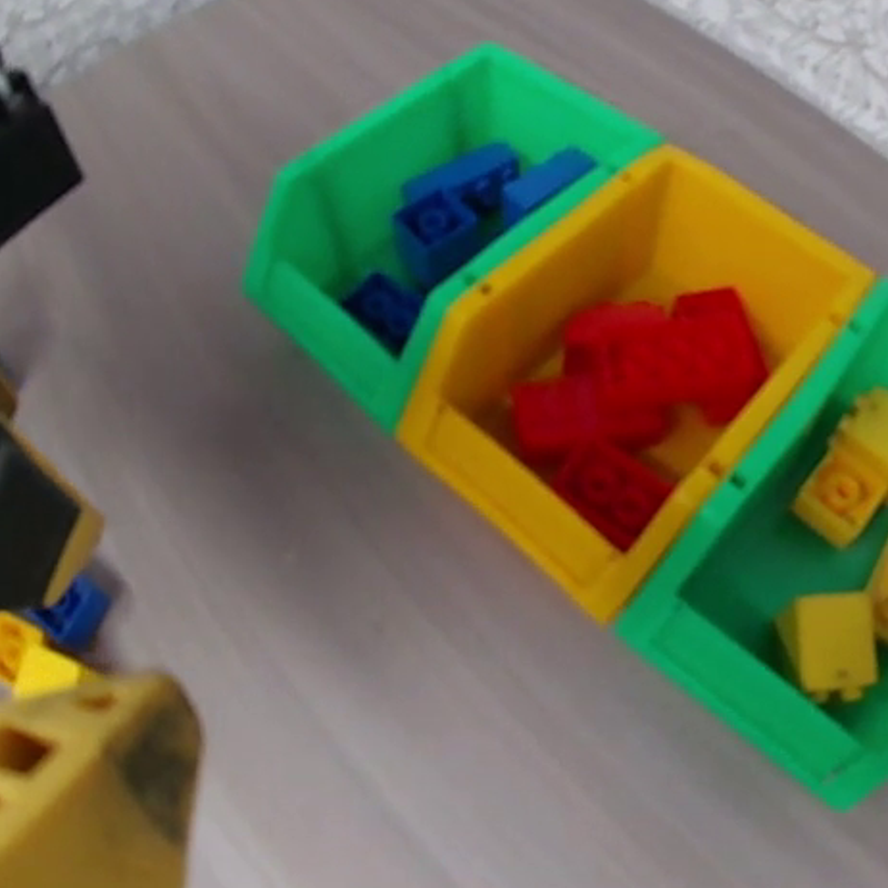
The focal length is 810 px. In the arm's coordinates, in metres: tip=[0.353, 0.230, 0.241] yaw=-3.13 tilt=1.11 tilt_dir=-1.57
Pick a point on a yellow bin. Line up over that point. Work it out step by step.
Yellow bin: pixel (460, 398)
Going straight down, the gripper lands at: (561, 812)
Error right in the image ≈ -0.041 m
Error up in the image ≈ 0.168 m
Image right, in the arm's axes = (cos(yaw), sin(yaw)) = (cos(-3.13), sin(-3.13)) = (-1.000, -0.012)
Image up, in the arm's axes = (-sin(yaw), cos(yaw)) = (0.012, -1.000)
Move = error right × image right + error up × image up = -0.041 × (-1.000, -0.012) + 0.168 × (0.012, -1.000) = (0.043, -0.168) m
Target = tip + move = (0.353, 0.230) + (0.043, -0.168) = (0.396, 0.062) m
Length of the move = √(0.043² + (-0.168)²) = 0.173 m
Lined up to begin with (within 0.02 m)? 0.173 ≥ 0.02, so no
